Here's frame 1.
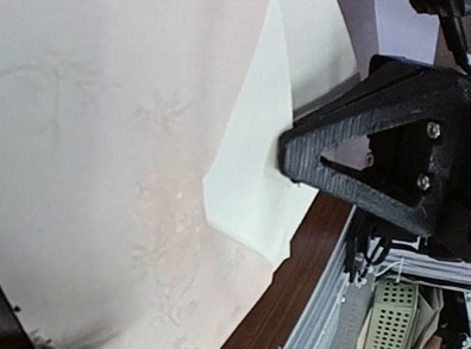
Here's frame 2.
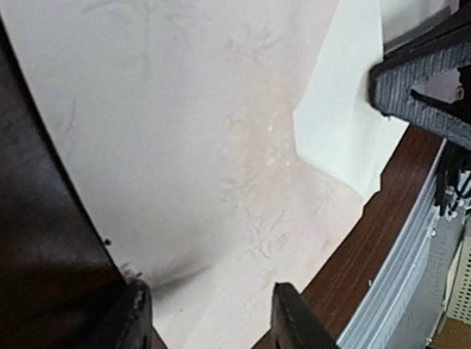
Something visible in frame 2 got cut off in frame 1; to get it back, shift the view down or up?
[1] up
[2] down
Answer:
2
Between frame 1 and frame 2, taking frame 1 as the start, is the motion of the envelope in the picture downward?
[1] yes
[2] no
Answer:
2
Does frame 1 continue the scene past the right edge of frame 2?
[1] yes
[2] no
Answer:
1
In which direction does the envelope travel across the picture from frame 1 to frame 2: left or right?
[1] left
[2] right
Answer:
2
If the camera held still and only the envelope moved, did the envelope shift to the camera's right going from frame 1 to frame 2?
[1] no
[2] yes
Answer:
2
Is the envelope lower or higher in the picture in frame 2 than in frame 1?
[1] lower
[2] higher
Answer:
2
